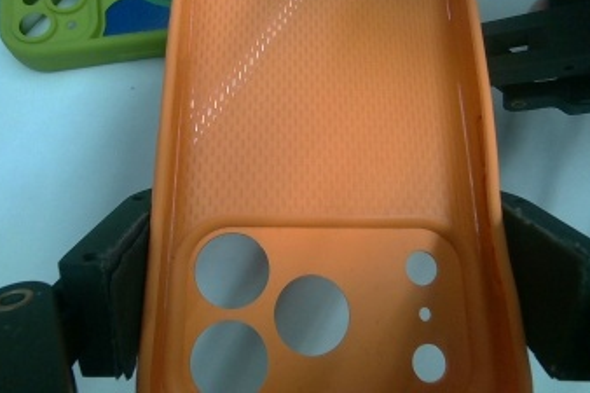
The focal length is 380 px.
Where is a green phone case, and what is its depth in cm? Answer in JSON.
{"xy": [81, 20], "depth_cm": 16.0}
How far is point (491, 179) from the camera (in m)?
0.077
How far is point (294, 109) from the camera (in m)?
0.085
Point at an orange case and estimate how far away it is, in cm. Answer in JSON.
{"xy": [327, 152], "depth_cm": 8.3}
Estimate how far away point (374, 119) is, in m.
0.086
